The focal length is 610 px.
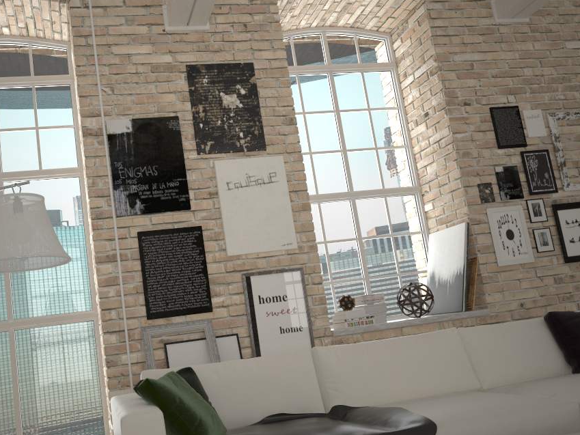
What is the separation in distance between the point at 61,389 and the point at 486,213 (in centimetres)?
395

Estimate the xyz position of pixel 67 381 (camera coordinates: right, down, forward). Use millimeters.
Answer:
(-1837, 1361, 4830)

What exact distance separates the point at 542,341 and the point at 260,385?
1777 mm

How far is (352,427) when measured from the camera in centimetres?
274

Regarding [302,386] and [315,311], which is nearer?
[302,386]

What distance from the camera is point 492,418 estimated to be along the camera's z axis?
2.86m

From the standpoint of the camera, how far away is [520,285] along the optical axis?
18.3ft

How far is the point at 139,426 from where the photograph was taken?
92.3 inches

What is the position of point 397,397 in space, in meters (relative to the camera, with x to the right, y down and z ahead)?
(0.60, 1.01, 3.50)

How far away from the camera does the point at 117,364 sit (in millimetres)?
4338

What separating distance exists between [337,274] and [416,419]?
3.01 meters

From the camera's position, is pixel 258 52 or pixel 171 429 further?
pixel 258 52

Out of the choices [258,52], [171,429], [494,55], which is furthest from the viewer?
[494,55]

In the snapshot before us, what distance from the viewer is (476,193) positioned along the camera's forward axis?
5627 mm

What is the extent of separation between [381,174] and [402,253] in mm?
794

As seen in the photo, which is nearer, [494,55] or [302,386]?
[302,386]

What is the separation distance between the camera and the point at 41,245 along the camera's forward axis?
102 inches

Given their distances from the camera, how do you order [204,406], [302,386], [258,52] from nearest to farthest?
1. [204,406]
2. [302,386]
3. [258,52]

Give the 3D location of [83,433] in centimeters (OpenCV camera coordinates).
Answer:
(-169, 177, 479)

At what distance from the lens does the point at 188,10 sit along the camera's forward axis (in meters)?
4.84

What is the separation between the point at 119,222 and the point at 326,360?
2.00m

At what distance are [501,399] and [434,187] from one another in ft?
10.3

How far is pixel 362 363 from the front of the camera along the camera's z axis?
353 centimetres
